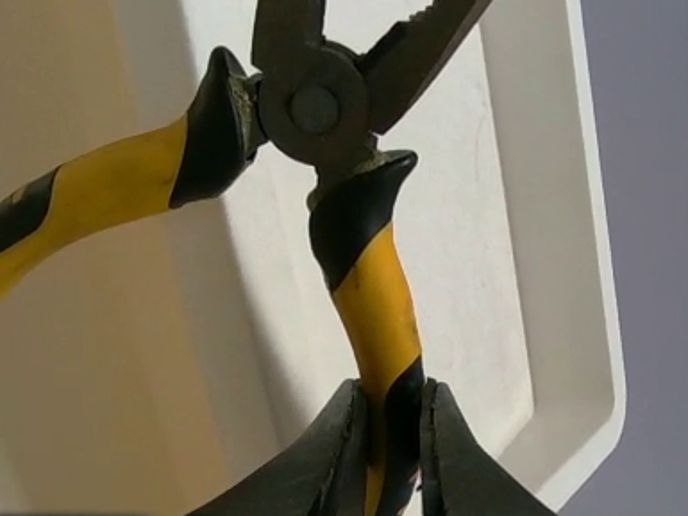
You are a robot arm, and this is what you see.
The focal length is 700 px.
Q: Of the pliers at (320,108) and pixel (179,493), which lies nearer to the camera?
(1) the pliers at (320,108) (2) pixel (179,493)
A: (1) the pliers at (320,108)
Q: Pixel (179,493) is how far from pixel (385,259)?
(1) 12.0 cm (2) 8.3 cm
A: (1) 12.0 cm
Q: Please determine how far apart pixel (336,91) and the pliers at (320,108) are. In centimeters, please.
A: 0.4 cm
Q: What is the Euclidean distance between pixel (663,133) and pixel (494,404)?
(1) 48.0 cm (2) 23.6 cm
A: (2) 23.6 cm
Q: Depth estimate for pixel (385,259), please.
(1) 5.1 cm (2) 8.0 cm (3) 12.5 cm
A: (3) 12.5 cm
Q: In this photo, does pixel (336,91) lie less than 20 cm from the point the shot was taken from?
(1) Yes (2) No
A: (1) Yes
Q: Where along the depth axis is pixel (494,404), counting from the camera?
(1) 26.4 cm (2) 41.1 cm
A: (1) 26.4 cm
